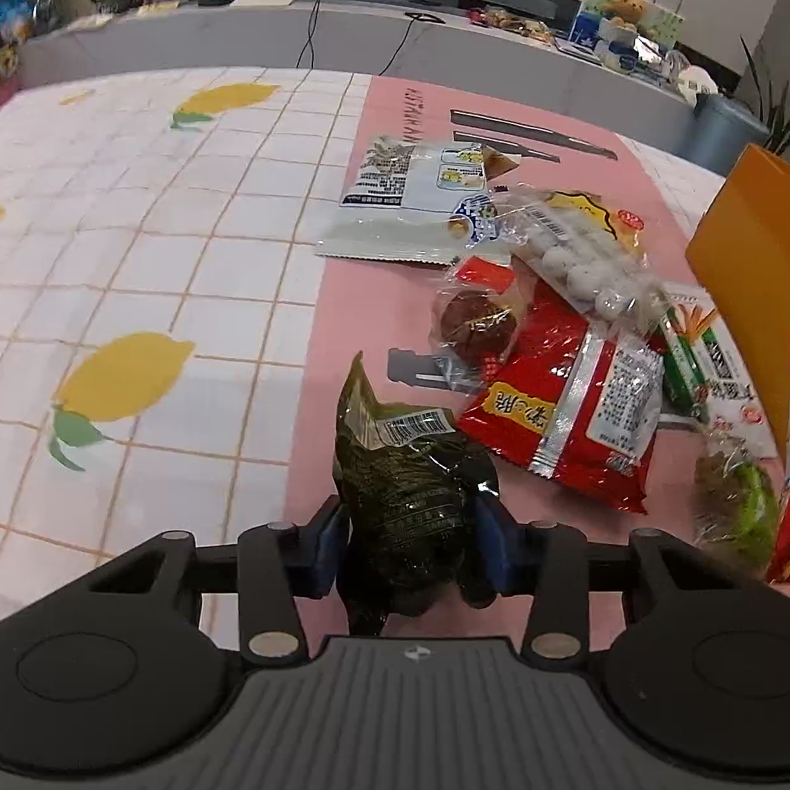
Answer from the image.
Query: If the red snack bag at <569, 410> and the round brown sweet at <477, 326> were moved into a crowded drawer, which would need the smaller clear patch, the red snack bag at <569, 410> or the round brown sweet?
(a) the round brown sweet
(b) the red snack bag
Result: (a)
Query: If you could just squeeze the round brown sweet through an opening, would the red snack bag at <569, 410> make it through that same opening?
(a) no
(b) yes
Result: (a)
